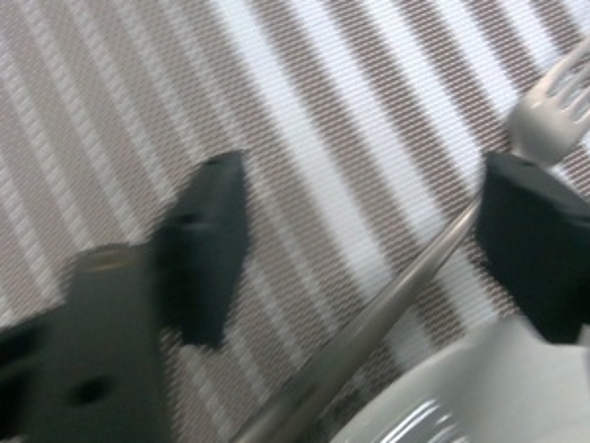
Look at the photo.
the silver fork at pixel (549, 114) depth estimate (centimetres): 12.9
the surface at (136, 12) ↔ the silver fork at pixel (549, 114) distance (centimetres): 13.2
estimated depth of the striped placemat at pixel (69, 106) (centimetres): 12.7
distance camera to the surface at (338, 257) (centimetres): 12.2
